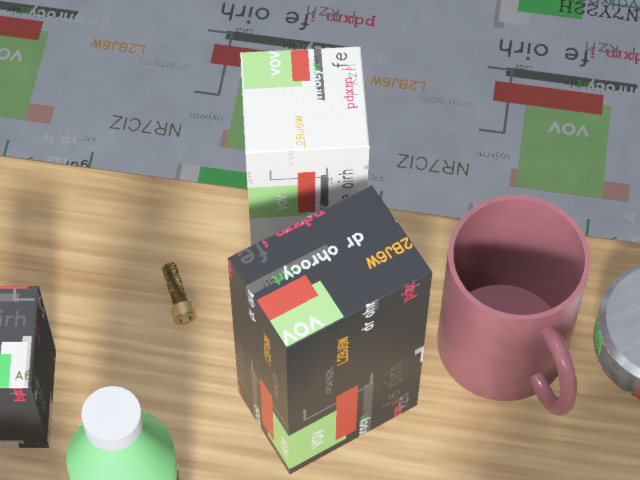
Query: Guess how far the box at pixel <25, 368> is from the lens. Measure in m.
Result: 1.104
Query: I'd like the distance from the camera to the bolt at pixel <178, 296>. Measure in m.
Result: 1.213
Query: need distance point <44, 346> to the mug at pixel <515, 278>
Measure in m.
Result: 0.296
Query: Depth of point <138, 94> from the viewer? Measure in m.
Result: 2.174
